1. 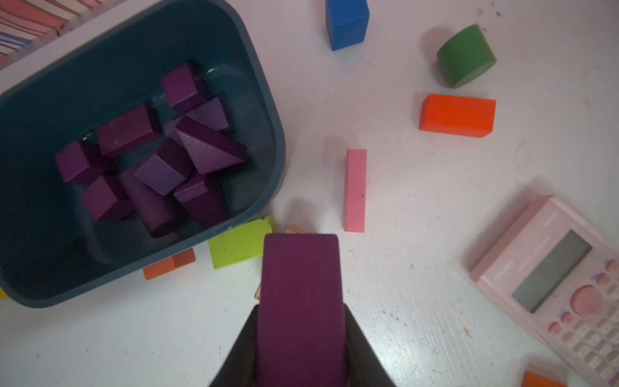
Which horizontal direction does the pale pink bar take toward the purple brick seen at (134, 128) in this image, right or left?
Left.
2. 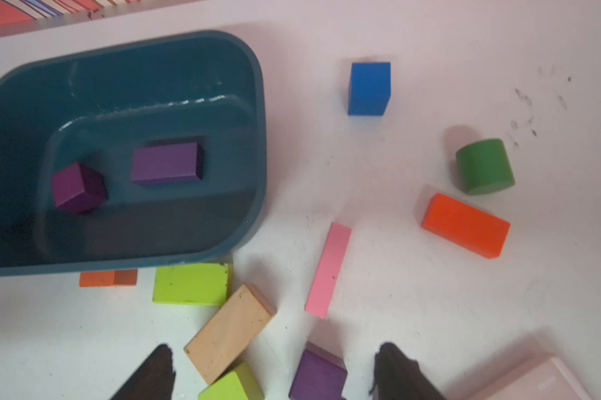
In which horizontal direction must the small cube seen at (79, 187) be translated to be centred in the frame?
Right.
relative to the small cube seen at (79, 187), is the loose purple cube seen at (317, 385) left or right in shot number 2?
Right.
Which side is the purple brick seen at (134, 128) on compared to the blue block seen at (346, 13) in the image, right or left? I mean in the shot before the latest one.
Left.
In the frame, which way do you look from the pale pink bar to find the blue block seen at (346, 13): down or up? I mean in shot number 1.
Up.
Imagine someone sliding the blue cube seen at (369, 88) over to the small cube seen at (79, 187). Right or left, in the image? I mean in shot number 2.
Left.
